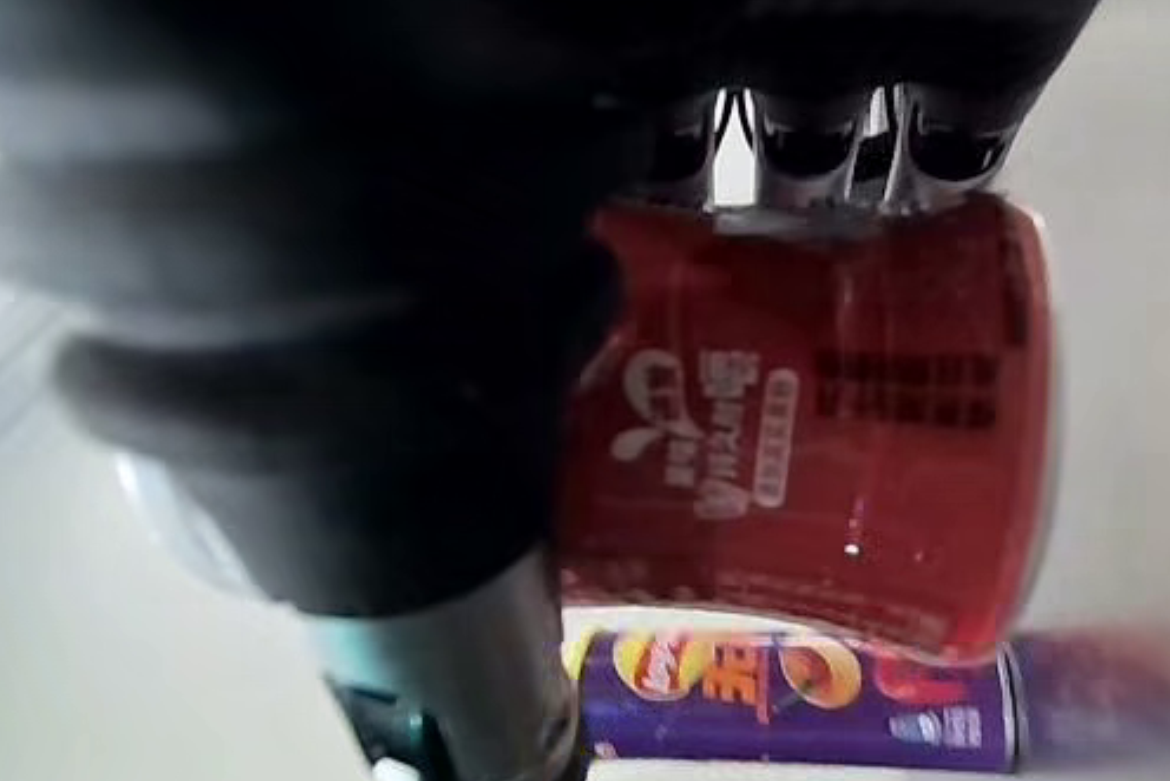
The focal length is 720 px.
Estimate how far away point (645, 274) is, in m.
0.090
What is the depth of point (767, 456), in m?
0.088
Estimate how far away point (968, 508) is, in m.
0.086
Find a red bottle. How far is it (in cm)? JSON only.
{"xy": [812, 414], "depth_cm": 8.7}
